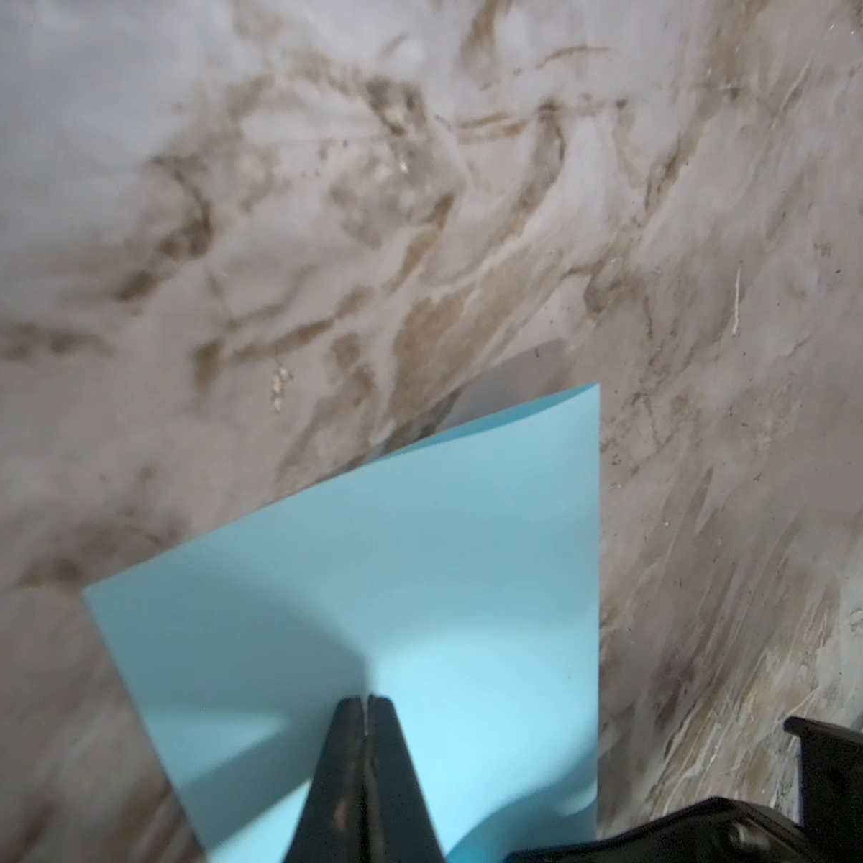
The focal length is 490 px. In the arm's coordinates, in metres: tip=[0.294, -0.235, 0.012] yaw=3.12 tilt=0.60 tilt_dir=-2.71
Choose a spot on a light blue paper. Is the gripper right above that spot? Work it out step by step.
Light blue paper: pixel (409, 582)
Where the gripper would land: (353, 721)
Gap right in the image: about 0.010 m
Gap up in the image: about 0.027 m
Image right, in the arm's axes = (cos(yaw), sin(yaw)) = (cos(3.12), sin(3.12)) = (-1.000, 0.022)
Image up, in the arm's axes = (-sin(yaw), cos(yaw)) = (-0.022, -1.000)
Move = gap right * image right + gap up * image up = 0.010 * (-1.000, 0.022) + 0.027 * (-0.022, -1.000) = (-0.011, -0.027) m
Target = tip + move = (0.294, -0.235) + (-0.011, -0.027) = (0.283, -0.262) m
Distance to move = sqrt((-0.011)^2 + (-0.027)^2) = 0.029 m
Lined up (within 0.02 m)? 0.029 >= 0.02, so no
